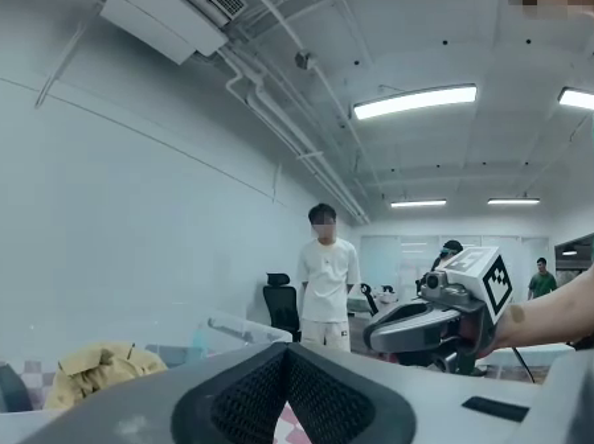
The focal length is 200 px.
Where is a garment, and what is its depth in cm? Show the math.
Position in the image: (326, 267)
Opposite edges: (328, 246), (328, 321)
Size in pixels = 321 - 246 = 75 px
True size ~ 56.8 cm
Depth = focal length * true size / size in pixels = 200 * 56.8 / 75 = 151.5 cm
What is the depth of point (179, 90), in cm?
151.4
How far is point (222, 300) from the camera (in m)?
2.02
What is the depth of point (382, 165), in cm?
412.7
